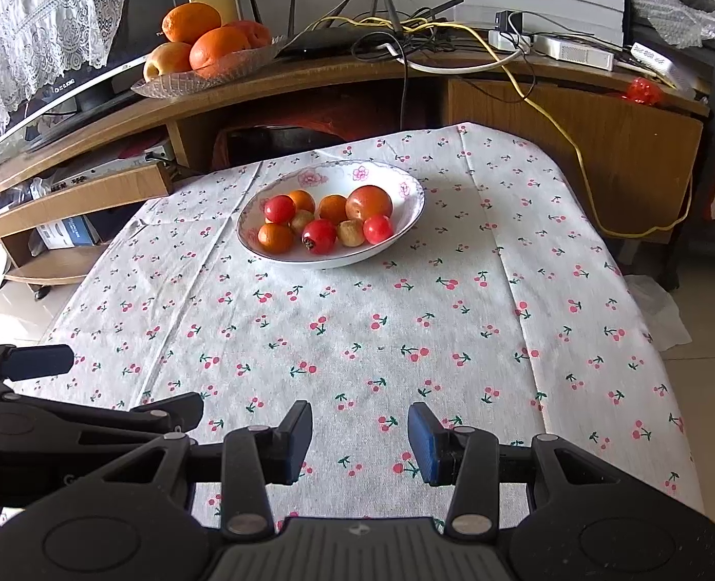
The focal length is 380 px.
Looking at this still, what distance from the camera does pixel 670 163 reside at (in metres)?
0.436

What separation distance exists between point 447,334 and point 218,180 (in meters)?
0.418

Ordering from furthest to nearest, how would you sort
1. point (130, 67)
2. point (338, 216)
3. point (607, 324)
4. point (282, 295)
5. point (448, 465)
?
point (130, 67), point (338, 216), point (282, 295), point (607, 324), point (448, 465)

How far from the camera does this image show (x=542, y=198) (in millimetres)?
380

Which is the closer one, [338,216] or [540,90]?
[338,216]

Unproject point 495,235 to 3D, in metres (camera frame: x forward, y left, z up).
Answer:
(0.345, -0.131, 0.054)

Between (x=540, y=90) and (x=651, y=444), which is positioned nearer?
(x=651, y=444)

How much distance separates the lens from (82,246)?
75.2 cm

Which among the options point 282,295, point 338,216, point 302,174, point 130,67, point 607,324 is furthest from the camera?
point 130,67

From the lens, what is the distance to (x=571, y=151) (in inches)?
18.27

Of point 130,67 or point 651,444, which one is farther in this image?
point 130,67

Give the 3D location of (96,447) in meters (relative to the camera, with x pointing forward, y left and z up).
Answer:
(0.092, 0.082, -0.047)

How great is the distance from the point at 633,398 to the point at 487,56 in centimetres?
46.5

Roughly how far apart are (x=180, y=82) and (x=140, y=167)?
153 mm

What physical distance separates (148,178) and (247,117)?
0.192m

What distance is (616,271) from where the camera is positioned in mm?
287

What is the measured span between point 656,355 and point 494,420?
0.146 metres

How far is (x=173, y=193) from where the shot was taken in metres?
0.528

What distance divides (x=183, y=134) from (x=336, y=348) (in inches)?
17.95

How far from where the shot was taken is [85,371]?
0.288 m

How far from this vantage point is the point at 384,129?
0.586 m

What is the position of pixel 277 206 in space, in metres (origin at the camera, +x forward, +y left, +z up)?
(0.345, 0.074, 0.078)

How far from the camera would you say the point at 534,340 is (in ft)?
0.834
